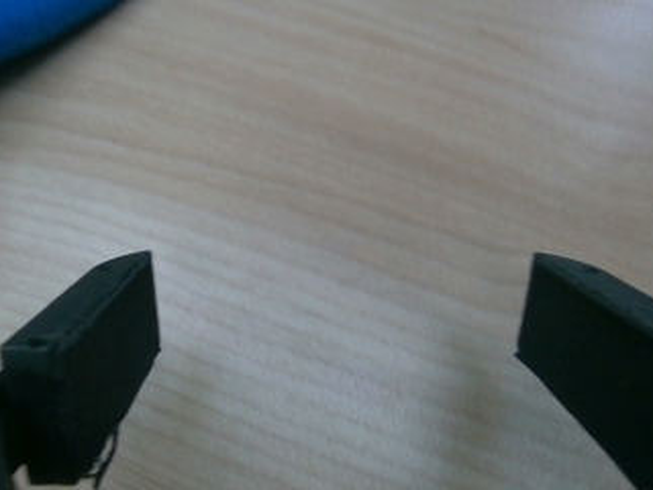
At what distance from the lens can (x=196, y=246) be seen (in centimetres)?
12.6

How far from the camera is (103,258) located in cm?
12.2

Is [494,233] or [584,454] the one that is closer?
[584,454]

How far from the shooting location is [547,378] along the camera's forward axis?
0.084m

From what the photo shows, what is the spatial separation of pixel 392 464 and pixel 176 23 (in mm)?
173

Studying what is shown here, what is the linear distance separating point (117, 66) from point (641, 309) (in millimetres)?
172

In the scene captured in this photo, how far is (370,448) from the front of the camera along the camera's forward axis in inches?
4.09

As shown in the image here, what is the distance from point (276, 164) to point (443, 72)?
75 mm

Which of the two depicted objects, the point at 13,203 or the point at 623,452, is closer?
the point at 623,452

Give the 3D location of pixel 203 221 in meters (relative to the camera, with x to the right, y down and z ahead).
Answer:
(-0.037, -0.007, 0.130)

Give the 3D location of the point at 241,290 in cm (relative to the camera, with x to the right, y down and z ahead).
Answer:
(-2.3, 1.3, 12.0)

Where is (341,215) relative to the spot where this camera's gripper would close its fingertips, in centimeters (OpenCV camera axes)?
(0.3, -1.5, 2.1)

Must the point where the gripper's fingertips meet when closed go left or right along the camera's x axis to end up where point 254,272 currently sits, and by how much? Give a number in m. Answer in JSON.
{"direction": "left", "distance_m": 0.022}

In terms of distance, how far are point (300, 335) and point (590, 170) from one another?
0.356 ft

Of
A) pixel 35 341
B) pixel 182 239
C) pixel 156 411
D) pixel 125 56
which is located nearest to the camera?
pixel 35 341

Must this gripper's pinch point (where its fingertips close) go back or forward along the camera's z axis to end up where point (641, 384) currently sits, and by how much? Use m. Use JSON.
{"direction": "back", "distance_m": 0.047}

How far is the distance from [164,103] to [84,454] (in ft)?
0.401

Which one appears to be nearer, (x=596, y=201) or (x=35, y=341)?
(x=35, y=341)

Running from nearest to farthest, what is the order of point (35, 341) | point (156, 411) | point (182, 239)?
point (35, 341) < point (156, 411) < point (182, 239)

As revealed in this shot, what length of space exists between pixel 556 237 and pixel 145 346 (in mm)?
117

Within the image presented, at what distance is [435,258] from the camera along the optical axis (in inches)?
5.08

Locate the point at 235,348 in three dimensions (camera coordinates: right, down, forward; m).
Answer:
(-0.023, 0.026, 0.113)

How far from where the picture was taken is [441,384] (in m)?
0.112

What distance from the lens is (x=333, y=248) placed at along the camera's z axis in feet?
0.421

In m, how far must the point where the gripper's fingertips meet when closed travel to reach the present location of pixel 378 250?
0.021

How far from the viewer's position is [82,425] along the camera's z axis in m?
0.061

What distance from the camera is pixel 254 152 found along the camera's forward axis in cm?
14.4
